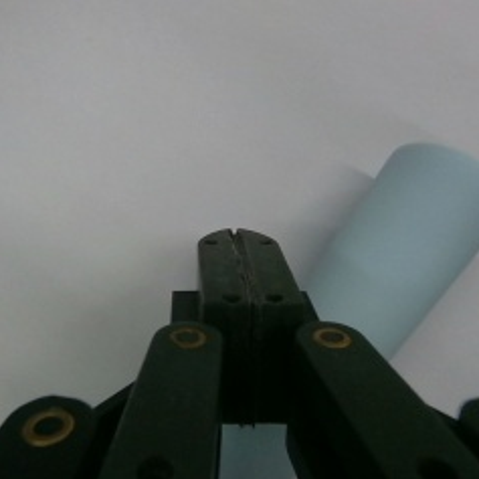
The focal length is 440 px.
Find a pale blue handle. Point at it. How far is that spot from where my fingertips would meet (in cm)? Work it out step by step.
Where the fingertips would meet: pixel (232, 265), depth ≈ 11.2 cm
Pale blue handle: pixel (435, 207), depth ≈ 12.6 cm
Forward = object depth − fingertip depth = 12.6 − 11.2 = 1.4 cm
Right of the fingertips ≈ 6.0 cm
Down from the fingertips ≈ -1.6 cm
Straight-line distance = √(forward² + right² + down²) = √(1.4² + 6.0² + (-1.6)²) = 6.4 cm
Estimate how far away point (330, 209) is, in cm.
12.4
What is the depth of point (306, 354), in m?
0.069
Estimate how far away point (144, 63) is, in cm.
13.0
